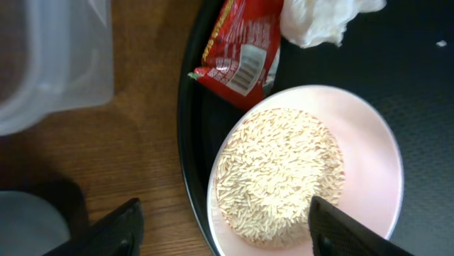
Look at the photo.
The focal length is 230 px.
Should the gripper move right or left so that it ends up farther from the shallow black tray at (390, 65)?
Left.
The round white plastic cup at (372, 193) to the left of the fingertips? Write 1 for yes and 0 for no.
0
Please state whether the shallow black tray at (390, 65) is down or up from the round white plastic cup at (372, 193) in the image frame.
Up.
